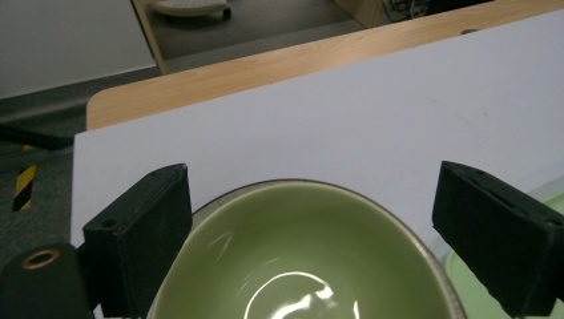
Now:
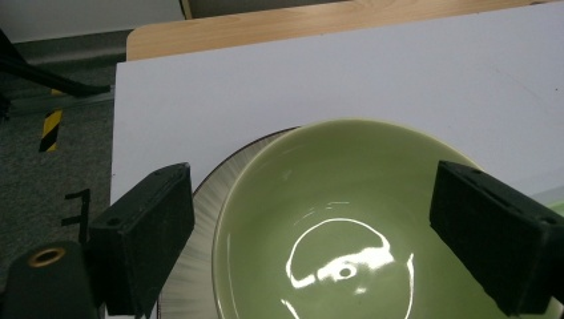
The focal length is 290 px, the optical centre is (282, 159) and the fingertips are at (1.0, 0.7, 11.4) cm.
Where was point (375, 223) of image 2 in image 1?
[321, 272]
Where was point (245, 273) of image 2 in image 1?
out of view
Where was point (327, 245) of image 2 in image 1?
[278, 298]
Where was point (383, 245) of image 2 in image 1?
[329, 293]
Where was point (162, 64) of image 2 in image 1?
[120, 130]
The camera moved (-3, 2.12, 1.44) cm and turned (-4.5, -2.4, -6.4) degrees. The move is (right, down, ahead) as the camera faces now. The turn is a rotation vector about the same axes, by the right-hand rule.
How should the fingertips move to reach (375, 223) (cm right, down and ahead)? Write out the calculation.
Same point in image 1: (321, 272)
Lens distortion: small
With the camera's turn undone = (321, 272) rotated by (4.5, 2.4, 6.4) degrees = (321, 251)
Shift in x = 321 - 375 = -54 px
Pixels from centre = 321 - 282 = 39 px
Depth = (focal length * move right - pixels from centre * move ahead) / shift = (290 * (-3) - 39 * 1.44) / (-54) = (-870 - 56.16) / (-54) = -926.16 / (-54) = 17.2 cm
Right of the camera = (x - centre x) * depth / focal length = (375 - 282) * 17.2 / 290 = 5.5 cm
Down from the camera = (y - centre y) * depth / focal length = (223 - 159) * 17.2 / 290 = 3.8 cm
From the fingertips = (right, down, depth) - fingertips = (5.5, 3.8, 17.2) - (1.0, 0.7, 11.4) = (4.5, 3.1, 5.8) cm
Would the fingertips close on that exact spot? no
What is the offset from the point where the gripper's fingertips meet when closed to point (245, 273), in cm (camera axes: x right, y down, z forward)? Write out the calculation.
Same point in image 1: out of view, so can't triangulate
Depth by eye ~ 13.9 cm
Right of the camera = (x - centre x) * depth / focal length = (245 - 282) * 13.9 / 290 = -1.8 cm
Down from the camera = (y - centre y) * depth / focal length = (273 - 159) * 13.9 / 290 = 5.5 cm
From the fingertips = (right, down, depth) - fingertips = (-1.8, 5.5, 13.9) - (1.0, 0.7, 11.4) = (-2.8, 4.8, 2.5) cm
Would the fingertips close on that exact spot? no
